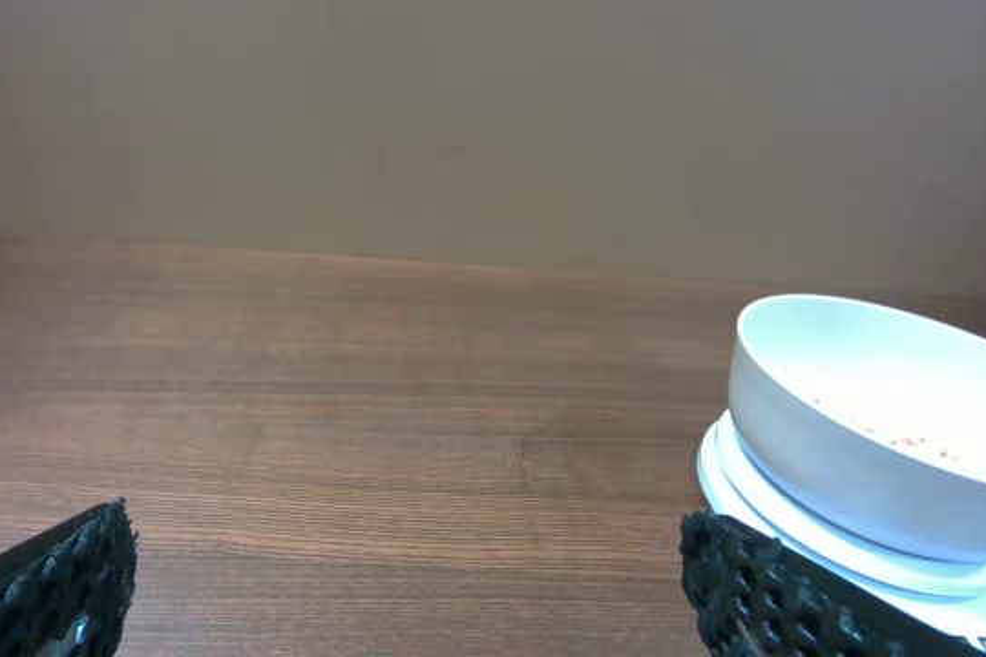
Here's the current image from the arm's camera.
Where's the white scale at [943, 592] relative to you, gripper frame, all three ways? A rough figure will do.
Answer: 0.24m right, 0.15m down and 0.12m forward.
What is the depth gap between the gripper fingertips and the white bowl at [857, 376], along the approach direction only? A rough figure will do.
Answer: 0.24m ahead.
Does the white bowl at [857, 376] appear on the left or right relative to the tool tip?
Answer: From what I can see, right.
